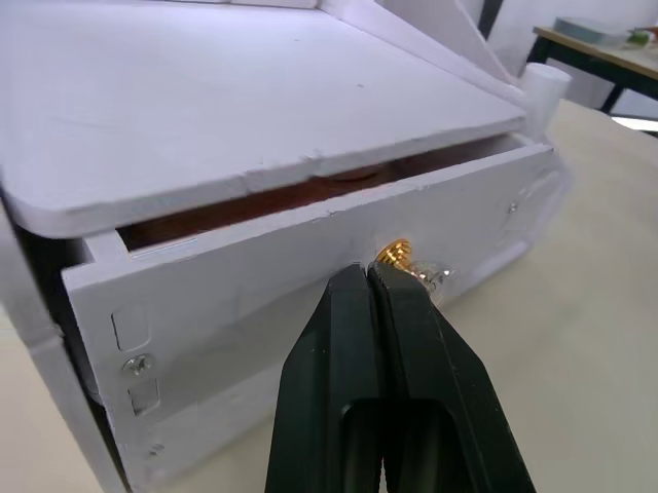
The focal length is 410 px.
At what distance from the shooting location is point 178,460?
117mm

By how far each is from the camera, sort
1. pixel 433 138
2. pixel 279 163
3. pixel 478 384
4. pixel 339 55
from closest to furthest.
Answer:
pixel 478 384
pixel 279 163
pixel 433 138
pixel 339 55

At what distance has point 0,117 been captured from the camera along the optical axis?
0.081 m

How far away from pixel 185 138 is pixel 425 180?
6.0 cm

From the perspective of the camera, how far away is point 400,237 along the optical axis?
0.358ft

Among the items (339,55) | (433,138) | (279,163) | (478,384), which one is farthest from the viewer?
(339,55)

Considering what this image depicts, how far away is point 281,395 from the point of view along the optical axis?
6.4cm

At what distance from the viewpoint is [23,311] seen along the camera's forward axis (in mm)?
64

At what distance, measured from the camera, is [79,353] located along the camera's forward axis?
0.241 feet

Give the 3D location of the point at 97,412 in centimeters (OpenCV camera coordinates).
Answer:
(-5.0, 3.7, 8.6)

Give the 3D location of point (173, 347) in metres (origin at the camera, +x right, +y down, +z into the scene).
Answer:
(-0.031, 0.021, 0.080)

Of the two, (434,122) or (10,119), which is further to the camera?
(434,122)

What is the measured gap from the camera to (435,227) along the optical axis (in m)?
0.124

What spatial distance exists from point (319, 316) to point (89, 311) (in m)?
0.039

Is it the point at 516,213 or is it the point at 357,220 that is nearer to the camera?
the point at 357,220

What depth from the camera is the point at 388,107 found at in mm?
127

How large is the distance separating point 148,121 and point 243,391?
7.4cm

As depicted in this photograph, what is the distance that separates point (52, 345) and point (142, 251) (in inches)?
0.90

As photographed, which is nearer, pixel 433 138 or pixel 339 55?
pixel 433 138

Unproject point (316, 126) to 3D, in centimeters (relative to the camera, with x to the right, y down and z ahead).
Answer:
(-0.3, -3.0, 10.5)

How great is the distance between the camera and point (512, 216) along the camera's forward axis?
18.9 cm

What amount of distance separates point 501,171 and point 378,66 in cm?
6.8
